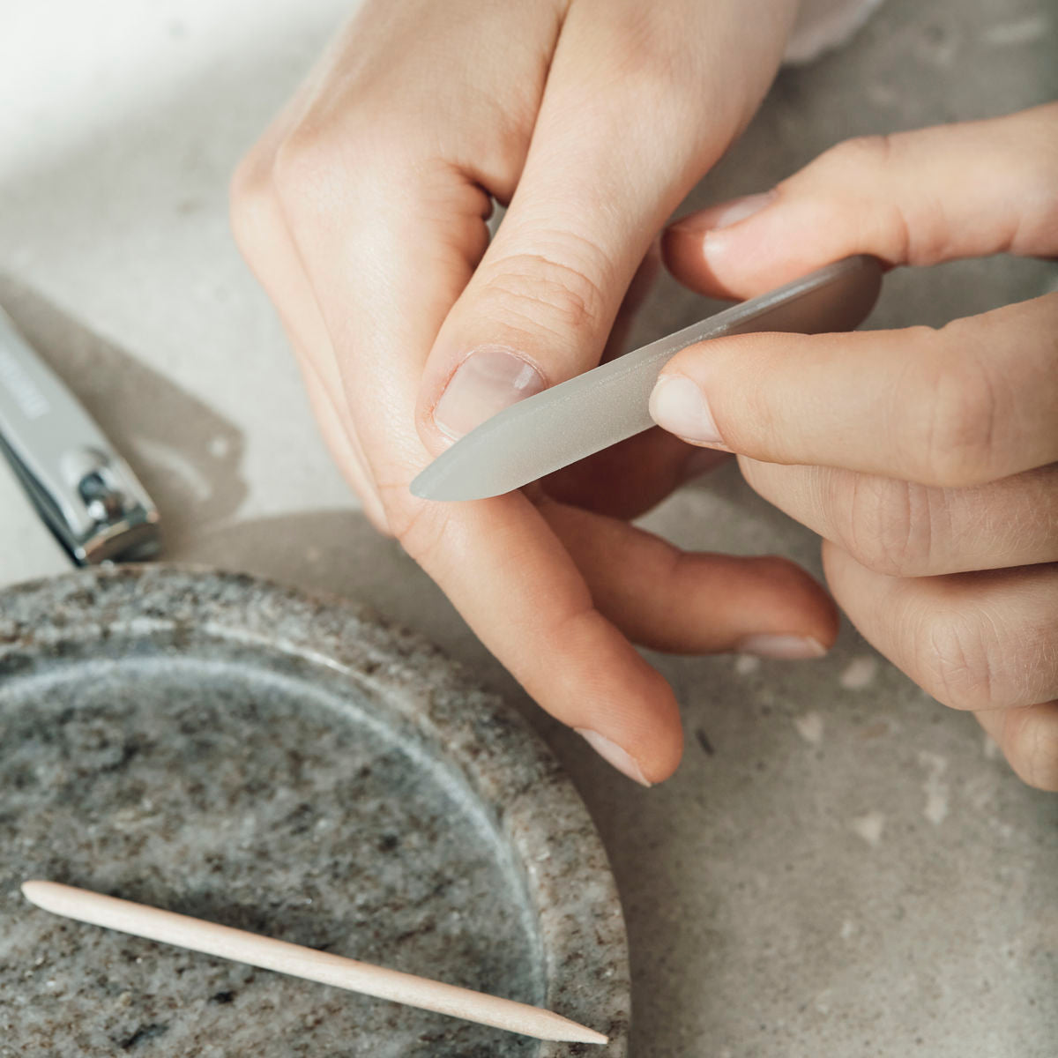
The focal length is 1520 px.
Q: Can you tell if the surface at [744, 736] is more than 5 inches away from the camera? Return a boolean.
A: true
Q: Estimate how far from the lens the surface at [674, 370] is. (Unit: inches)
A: 7.6 inches
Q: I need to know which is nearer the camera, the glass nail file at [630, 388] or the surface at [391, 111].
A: the glass nail file at [630, 388]
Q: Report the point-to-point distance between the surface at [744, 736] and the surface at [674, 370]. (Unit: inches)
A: 3.2 inches
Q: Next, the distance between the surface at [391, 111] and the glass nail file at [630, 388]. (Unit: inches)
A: 2.8 inches
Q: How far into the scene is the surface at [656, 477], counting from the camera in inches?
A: 10.6 inches
